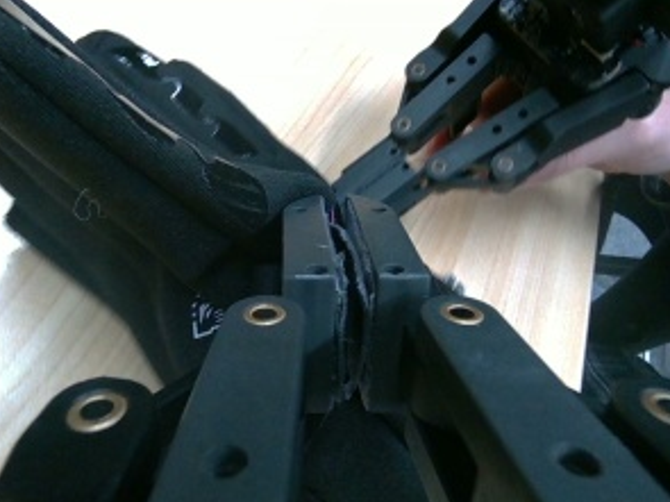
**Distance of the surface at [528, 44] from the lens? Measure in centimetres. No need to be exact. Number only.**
18

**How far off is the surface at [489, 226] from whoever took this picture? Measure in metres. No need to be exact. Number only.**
0.26

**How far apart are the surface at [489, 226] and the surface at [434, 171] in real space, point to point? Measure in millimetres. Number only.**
94

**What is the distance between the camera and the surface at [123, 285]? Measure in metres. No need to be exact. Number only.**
0.15

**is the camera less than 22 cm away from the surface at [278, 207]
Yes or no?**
Yes

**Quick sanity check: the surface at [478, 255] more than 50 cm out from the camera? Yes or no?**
No

